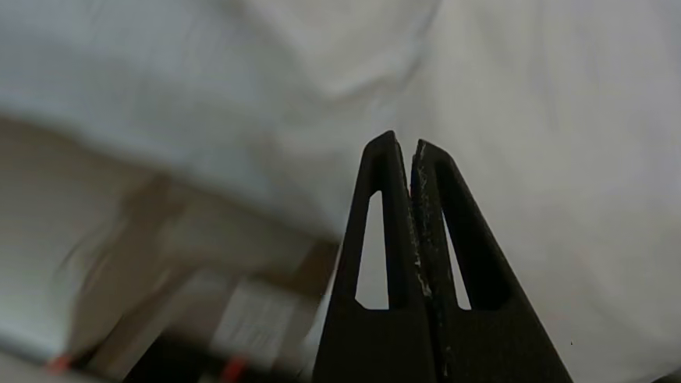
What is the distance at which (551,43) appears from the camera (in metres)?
0.378

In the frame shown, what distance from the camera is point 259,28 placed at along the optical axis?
0.446 m

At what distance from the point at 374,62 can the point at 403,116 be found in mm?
55

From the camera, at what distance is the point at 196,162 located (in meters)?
0.694

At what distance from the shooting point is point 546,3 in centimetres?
38.9

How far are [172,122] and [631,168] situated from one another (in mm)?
512

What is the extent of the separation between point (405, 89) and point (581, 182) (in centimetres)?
17.1

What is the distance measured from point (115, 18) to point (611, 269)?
59.3 cm

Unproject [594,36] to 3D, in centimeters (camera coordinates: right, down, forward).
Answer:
(19.1, -11.7, 36.4)

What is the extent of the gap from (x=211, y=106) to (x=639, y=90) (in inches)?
16.57

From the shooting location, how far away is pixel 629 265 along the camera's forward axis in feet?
1.177

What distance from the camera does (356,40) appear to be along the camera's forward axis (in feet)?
1.456

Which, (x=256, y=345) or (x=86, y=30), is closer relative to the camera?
(x=86, y=30)

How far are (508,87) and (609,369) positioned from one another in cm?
23.7

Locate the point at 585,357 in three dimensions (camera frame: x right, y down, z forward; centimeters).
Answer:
(19.4, 13.2, 38.8)

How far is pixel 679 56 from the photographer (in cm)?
33.8

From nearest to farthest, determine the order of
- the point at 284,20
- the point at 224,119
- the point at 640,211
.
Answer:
the point at 640,211
the point at 284,20
the point at 224,119

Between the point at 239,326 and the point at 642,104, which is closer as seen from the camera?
the point at 642,104

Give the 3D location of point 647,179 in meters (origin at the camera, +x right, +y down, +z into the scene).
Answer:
(0.216, -0.009, 0.340)

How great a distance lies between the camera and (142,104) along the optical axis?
2.106 feet

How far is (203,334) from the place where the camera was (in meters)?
0.815

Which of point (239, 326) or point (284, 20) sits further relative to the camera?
point (239, 326)

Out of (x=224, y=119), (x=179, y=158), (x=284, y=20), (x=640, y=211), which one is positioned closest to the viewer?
(x=640, y=211)
